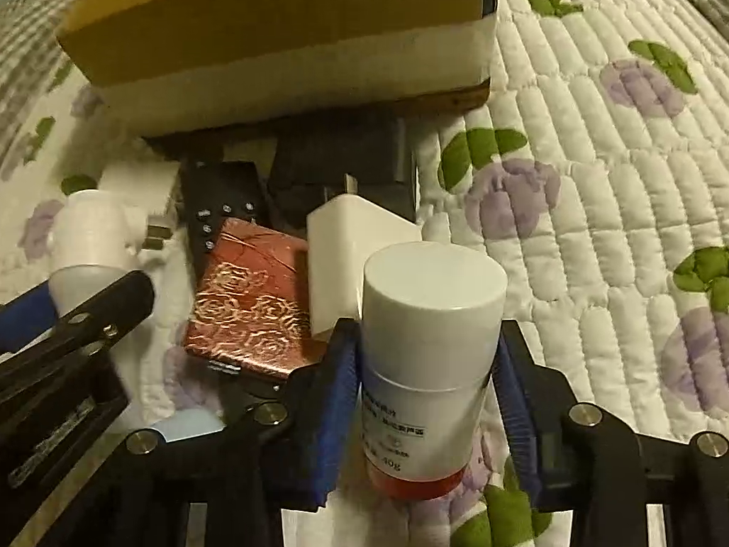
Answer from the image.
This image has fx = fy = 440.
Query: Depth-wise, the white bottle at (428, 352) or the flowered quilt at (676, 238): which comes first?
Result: white bottle
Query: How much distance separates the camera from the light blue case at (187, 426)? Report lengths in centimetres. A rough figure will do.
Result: 13
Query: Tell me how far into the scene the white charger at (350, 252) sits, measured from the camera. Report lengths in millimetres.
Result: 152
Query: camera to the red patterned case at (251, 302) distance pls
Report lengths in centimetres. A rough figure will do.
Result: 16
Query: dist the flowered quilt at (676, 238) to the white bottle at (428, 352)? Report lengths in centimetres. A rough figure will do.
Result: 13
